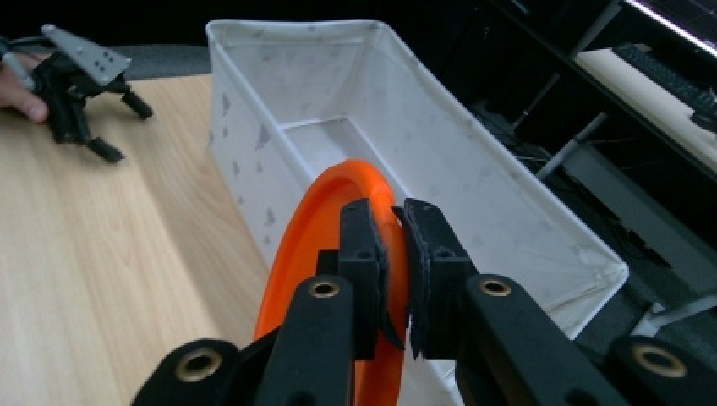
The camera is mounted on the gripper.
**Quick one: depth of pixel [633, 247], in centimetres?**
183.7cm

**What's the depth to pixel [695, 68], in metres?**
1.324m

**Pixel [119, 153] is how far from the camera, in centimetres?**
47.7cm

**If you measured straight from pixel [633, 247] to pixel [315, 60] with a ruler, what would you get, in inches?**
78.4in

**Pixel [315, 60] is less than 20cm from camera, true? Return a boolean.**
False

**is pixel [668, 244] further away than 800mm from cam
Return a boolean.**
True

